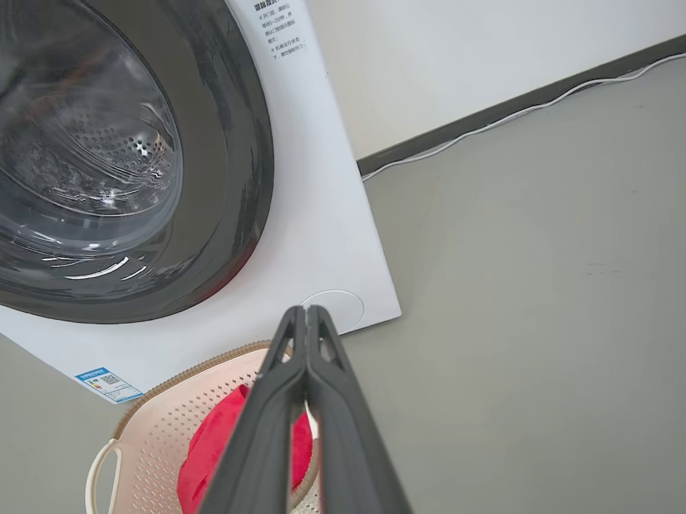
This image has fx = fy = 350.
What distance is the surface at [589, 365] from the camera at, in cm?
Maybe 50.8 cm.
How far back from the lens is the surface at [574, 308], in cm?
The surface at [574, 308] sits about 58.3 cm away.
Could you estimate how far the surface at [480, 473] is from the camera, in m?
It's roughly 0.440 m from the lens.
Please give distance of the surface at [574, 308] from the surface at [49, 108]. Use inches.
I get 30.2 in.
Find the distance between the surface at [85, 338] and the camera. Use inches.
20.6 in from the camera.
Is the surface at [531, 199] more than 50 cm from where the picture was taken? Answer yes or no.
Yes.
